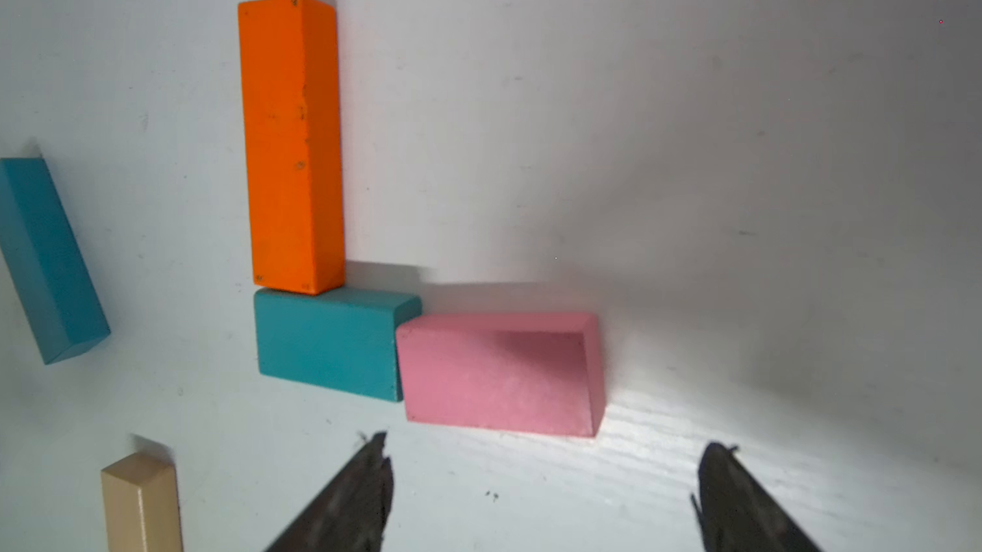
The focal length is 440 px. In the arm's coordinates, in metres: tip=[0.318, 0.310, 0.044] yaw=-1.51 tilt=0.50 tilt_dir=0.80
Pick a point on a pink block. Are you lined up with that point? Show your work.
Pink block: at (493, 371)
Going straight down, the gripper lands at: (579, 417)
Gap right in the picture ≈ -0.025 m
Gap up in the picture ≈ 0.009 m
Picture right, in the arm's axes = (cos(yaw), sin(yaw)) = (cos(-1.51), sin(-1.51)) = (0.061, -0.998)
Picture up, in the arm's axes = (-sin(yaw), cos(yaw)) = (0.998, 0.061)
Move = gap right × picture right + gap up × picture up = -0.025 × (0.061, -0.998) + 0.009 × (0.998, 0.061) = (0.007, 0.025) m
Goal = tip + move = (0.318, 0.310) + (0.007, 0.025) = (0.325, 0.335) m
Distance to move = √(0.007² + 0.025²) = 0.026 m
Lined up (within 0.02 m)? 0.026 ≥ 0.02, so no
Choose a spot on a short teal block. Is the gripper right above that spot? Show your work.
Short teal block: at (329, 336)
Going straight down, the gripper lands at: (579, 417)
Gap right in the picture ≈ -0.081 m
Gap up in the picture ≈ 0.011 m
Picture right, in the arm's axes = (cos(yaw), sin(yaw)) = (cos(-1.51), sin(-1.51)) = (0.061, -0.998)
Picture up, in the arm's axes = (-sin(yaw), cos(yaw)) = (0.998, 0.061)
Move = gap right × picture right + gap up × picture up = -0.081 × (0.061, -0.998) + 0.011 × (0.998, 0.061) = (0.006, 0.082) m
Goal = tip + move = (0.318, 0.310) + (0.006, 0.082) = (0.324, 0.392) m
Distance to move = √(0.006² + 0.082²) = 0.082 m
Lined up (within 0.02 m)? 0.082 ≥ 0.02, so no
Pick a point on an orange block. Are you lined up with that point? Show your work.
Orange block: at (290, 70)
Going straight down, the gripper lands at: (579, 417)
Gap right in the picture ≈ -0.092 m
Gap up in the picture ≈ 0.089 m
Picture right, in the arm's axes = (cos(yaw), sin(yaw)) = (cos(-1.51), sin(-1.51)) = (0.061, -0.998)
Picture up, in the arm's axes = (-sin(yaw), cos(yaw)) = (0.998, 0.061)
Move = gap right × picture right + gap up × picture up = -0.092 × (0.061, -0.998) + 0.089 × (0.998, 0.061) = (0.083, 0.097) m
Goal = tip + move = (0.318, 0.310) + (0.083, 0.097) = (0.401, 0.407) m
Distance to move = √(0.083² + 0.097²) = 0.128 m
Lined up (within 0.02 m)? 0.128 ≥ 0.02, so no
